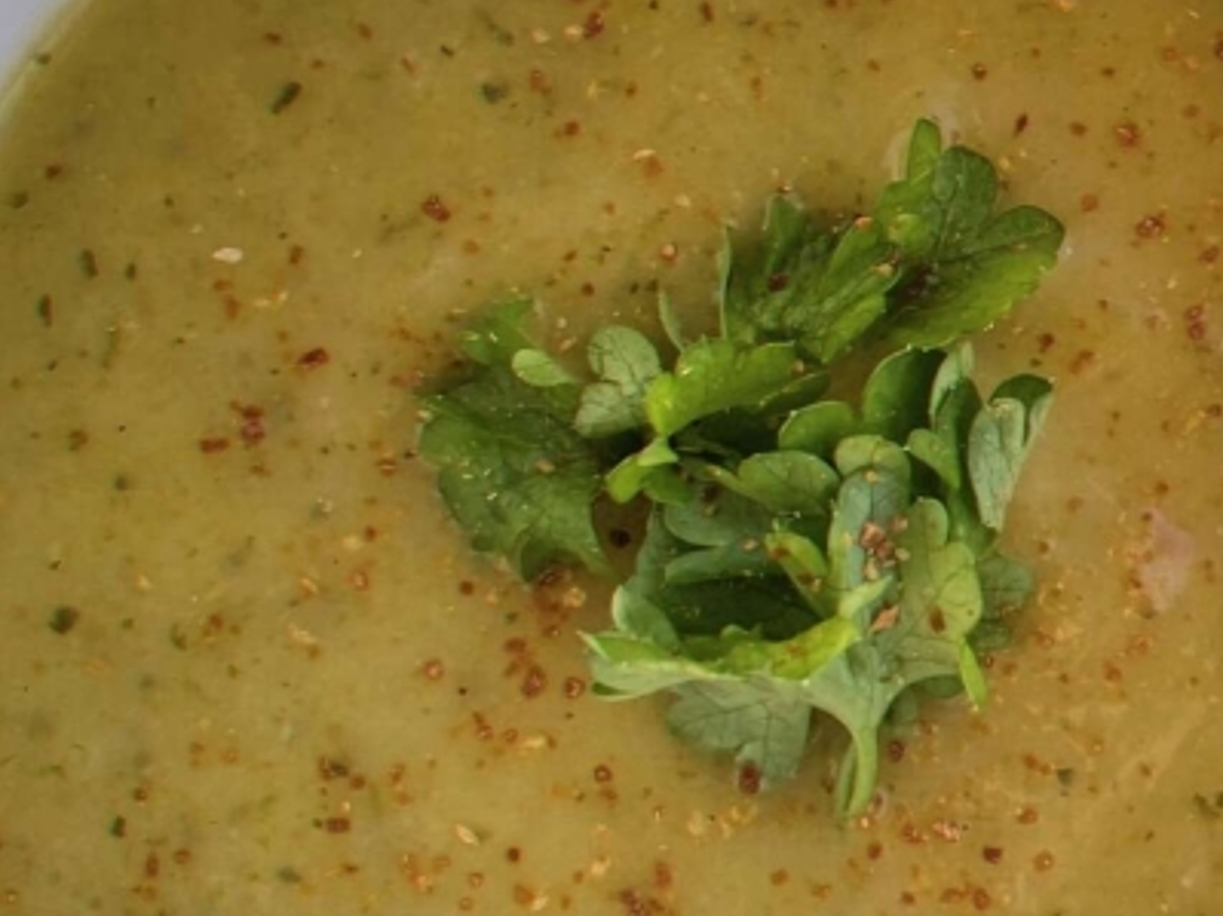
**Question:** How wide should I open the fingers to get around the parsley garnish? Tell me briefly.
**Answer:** About 4.8 centimeters.

